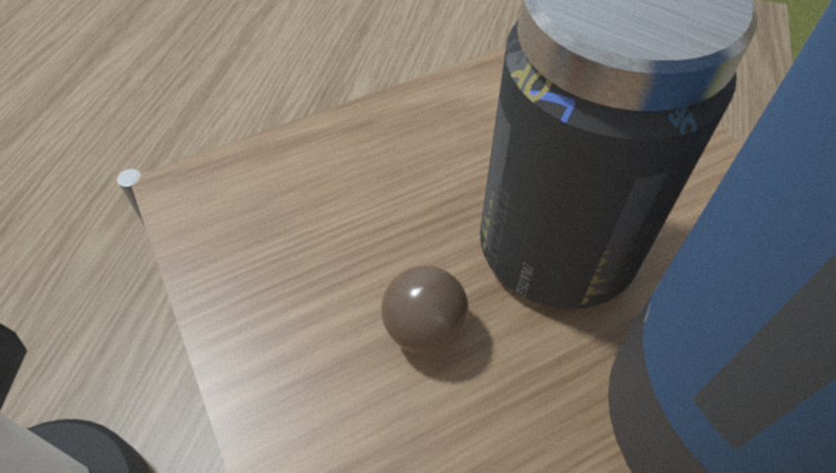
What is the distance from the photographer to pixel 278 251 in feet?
0.789

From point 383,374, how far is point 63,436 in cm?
27.0

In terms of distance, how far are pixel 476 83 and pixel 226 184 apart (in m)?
0.126

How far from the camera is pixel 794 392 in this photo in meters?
0.117

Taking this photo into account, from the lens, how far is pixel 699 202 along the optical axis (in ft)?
0.836

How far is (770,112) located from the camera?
117 mm

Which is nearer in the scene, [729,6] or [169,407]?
[729,6]

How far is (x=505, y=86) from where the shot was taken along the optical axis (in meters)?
0.171

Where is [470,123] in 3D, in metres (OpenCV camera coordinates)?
(0.024, -0.051, 0.281)

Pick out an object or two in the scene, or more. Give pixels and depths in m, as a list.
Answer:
- ball [425,309]: 0.194 m

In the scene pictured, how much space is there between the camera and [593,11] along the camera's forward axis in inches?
5.78

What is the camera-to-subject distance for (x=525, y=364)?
0.700ft

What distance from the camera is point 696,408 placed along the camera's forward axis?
0.147 meters

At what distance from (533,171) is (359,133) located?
0.402 feet

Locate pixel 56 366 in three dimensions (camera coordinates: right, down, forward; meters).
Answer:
(-0.255, 0.091, 0.438)

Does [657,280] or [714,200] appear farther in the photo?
[657,280]

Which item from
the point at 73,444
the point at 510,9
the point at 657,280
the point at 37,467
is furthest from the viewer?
the point at 510,9
